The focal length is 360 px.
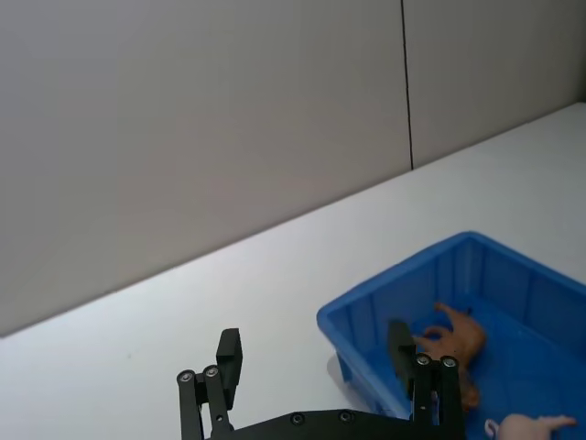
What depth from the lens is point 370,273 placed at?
1.371 feet

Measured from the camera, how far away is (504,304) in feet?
1.065

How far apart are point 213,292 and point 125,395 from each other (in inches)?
5.51

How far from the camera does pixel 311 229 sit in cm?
51.4

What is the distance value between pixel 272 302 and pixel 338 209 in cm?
20.1

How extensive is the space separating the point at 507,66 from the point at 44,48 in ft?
2.236

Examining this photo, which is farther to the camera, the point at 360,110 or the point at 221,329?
the point at 360,110

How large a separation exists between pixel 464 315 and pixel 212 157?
340mm

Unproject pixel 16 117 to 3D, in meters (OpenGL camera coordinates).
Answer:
(-0.285, 0.099, -0.366)

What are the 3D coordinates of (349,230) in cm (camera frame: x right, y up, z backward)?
(7.5, -2.2, -49.9)

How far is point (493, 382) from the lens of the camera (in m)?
0.279

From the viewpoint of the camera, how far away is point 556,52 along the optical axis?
0.648m

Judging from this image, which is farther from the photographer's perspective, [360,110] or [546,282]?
[360,110]

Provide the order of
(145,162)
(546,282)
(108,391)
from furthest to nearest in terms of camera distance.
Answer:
1. (145,162)
2. (108,391)
3. (546,282)

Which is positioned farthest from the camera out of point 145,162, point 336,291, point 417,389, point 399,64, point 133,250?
point 399,64

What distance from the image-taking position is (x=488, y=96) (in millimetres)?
634

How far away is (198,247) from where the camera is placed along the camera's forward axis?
20.02 inches

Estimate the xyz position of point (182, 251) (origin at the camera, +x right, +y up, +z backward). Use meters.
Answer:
(-0.155, -0.051, -0.500)

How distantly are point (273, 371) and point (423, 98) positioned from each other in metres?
0.473

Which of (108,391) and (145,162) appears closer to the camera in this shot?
(108,391)

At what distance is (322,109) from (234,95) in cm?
13.0

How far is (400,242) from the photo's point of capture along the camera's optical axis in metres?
0.456

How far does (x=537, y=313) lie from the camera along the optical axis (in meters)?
0.294
